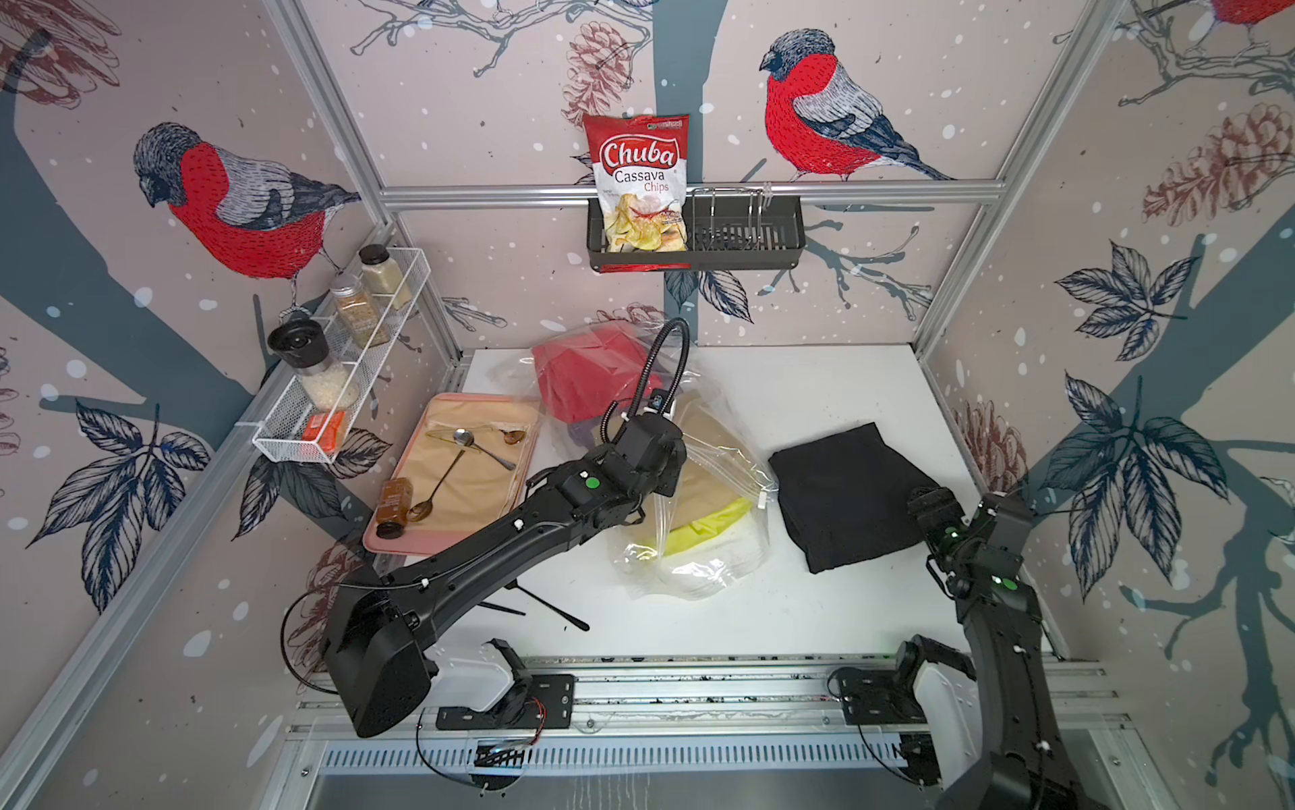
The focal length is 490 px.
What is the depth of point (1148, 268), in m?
0.685
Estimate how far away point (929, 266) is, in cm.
112.0
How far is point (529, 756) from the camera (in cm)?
70.7
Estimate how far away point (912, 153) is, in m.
0.929
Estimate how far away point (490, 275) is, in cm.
111.5
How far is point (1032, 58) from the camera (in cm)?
80.2
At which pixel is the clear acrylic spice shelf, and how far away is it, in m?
(311, 423), 0.686 m
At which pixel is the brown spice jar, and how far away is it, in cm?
(365, 322), 77.0 cm
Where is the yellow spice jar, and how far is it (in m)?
(382, 275), 0.818 m
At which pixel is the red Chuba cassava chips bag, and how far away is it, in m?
(640, 161), 0.834 m
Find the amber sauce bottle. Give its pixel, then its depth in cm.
(396, 495), 93.2 cm
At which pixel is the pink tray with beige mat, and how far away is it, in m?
(467, 459), 1.027 m
